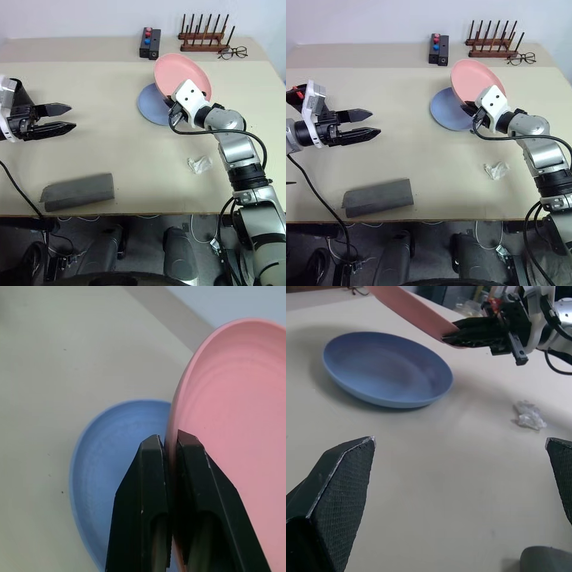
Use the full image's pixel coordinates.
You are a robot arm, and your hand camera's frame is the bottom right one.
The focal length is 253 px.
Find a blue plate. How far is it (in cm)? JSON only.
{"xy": [386, 368], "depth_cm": 39.4}
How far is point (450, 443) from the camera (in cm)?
31.4
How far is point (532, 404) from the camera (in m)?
0.434
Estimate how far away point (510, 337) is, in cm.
32.1
